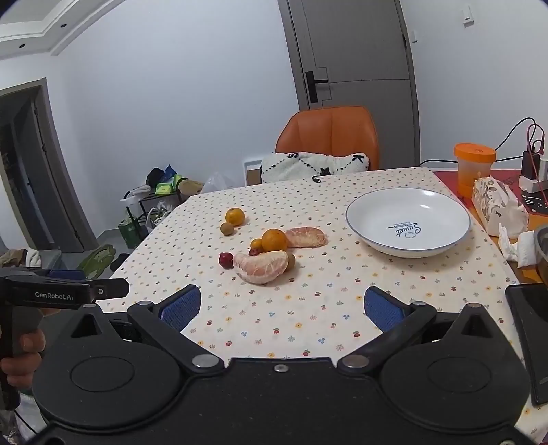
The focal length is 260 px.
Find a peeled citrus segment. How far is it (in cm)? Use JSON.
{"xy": [259, 269], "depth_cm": 32.4}
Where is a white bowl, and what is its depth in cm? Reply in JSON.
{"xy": [402, 221], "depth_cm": 39.0}
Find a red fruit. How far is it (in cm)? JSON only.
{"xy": [225, 258], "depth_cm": 37.2}
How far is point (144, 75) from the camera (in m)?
1.557
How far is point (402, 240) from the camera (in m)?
0.346
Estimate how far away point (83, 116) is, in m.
1.729
